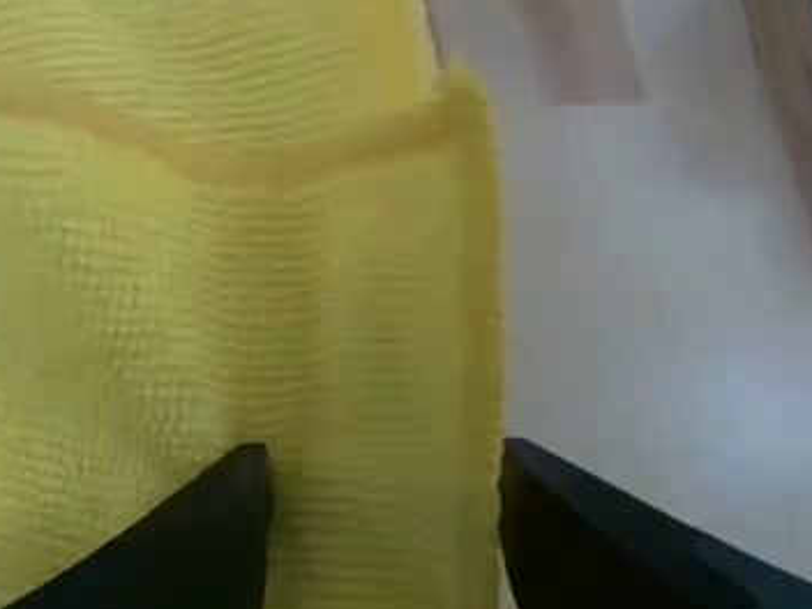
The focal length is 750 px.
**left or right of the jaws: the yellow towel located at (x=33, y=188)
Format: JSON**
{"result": "left"}

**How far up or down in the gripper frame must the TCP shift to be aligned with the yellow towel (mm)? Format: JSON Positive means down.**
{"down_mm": -40}

